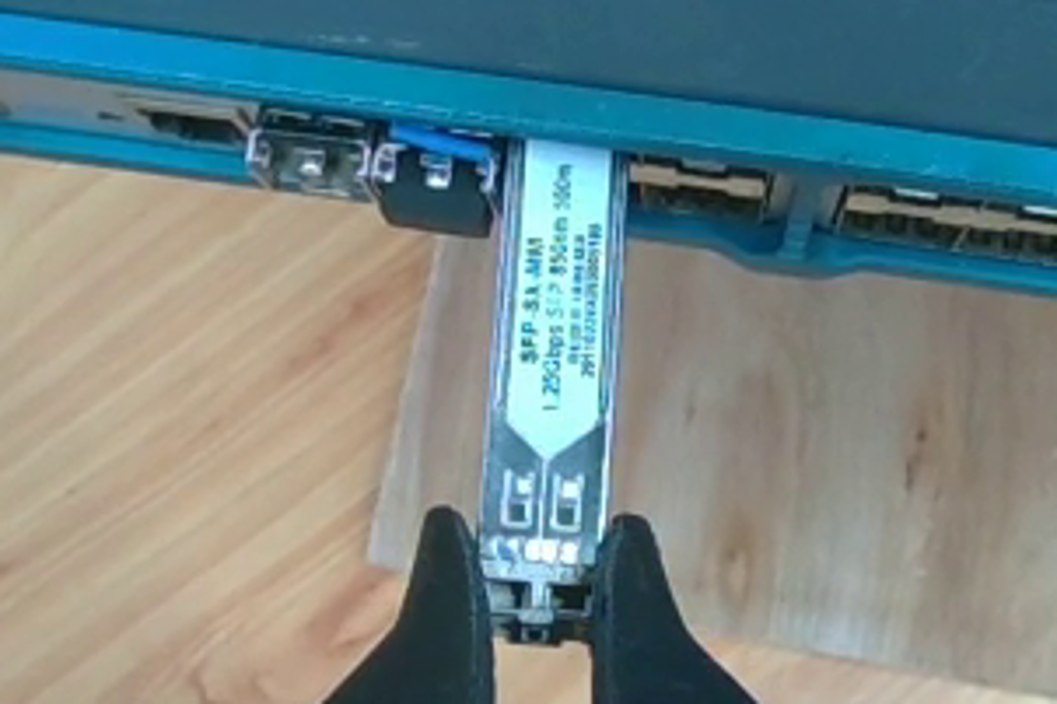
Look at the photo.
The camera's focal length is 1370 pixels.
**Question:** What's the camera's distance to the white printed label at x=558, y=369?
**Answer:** 142 millimeters.

